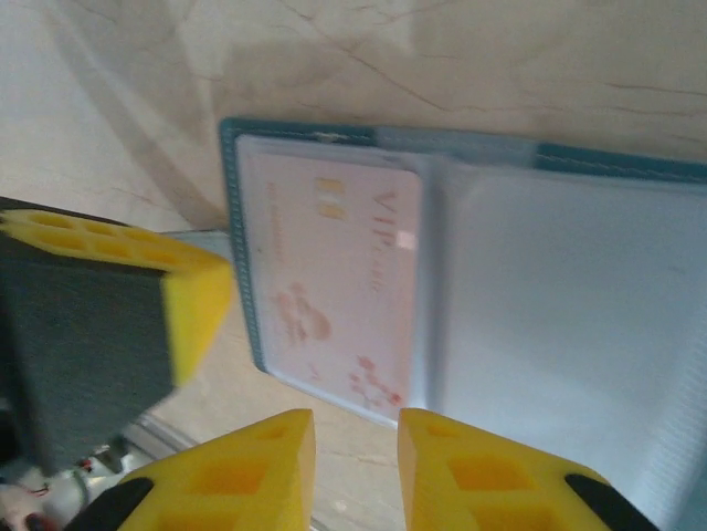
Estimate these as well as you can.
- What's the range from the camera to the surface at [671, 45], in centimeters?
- Around 8.2 centimeters.
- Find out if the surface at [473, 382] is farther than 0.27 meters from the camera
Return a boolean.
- False
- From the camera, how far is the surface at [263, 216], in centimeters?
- Around 14.2 centimeters.
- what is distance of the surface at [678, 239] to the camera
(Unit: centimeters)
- Around 8.9 centimeters.
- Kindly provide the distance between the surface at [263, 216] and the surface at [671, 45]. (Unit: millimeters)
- Around 111 millimeters.
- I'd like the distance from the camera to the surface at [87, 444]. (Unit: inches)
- Around 4.3 inches.
